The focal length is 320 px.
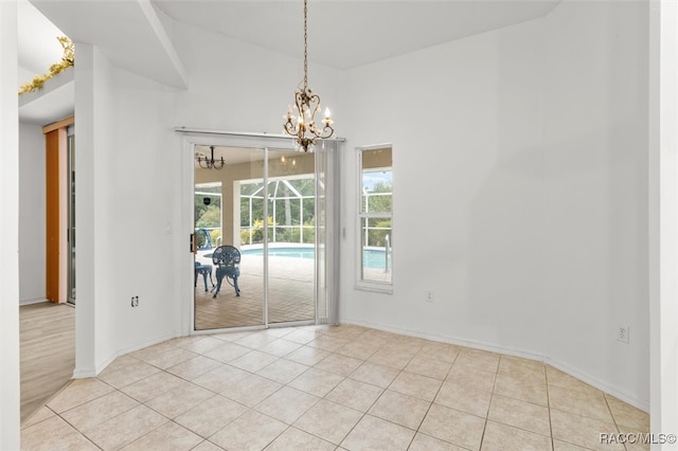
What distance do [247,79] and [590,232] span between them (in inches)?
158

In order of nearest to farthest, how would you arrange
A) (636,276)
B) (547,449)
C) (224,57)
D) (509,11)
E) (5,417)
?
(5,417), (547,449), (636,276), (509,11), (224,57)

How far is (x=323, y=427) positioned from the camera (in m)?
2.13

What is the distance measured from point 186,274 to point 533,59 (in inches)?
174

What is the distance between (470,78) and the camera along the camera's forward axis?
11.6 ft

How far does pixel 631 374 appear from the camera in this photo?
2.44 metres

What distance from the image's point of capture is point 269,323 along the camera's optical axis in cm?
414

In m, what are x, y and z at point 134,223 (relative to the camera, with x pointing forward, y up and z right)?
(3.41, 0.02, -2.19)

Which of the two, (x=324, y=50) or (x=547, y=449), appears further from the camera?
(x=324, y=50)

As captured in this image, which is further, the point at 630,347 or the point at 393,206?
the point at 393,206

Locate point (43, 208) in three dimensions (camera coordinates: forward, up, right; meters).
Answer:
(5.21, 0.29, -4.83)

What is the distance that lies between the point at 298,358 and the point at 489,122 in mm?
3195

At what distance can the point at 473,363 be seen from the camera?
312 cm

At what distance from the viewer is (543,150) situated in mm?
3166

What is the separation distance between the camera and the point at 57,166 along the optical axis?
5027 mm

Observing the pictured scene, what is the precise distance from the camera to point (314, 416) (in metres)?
2.25

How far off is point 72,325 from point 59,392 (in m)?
1.93

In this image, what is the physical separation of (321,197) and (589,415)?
3.32 meters

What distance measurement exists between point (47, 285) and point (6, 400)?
4.98 meters

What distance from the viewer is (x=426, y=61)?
149 inches

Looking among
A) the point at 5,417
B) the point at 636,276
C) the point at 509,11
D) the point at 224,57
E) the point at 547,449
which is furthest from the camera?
the point at 224,57

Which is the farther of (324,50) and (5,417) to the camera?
(324,50)

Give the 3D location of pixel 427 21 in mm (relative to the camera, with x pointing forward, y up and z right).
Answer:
(3328, 2132, 925)
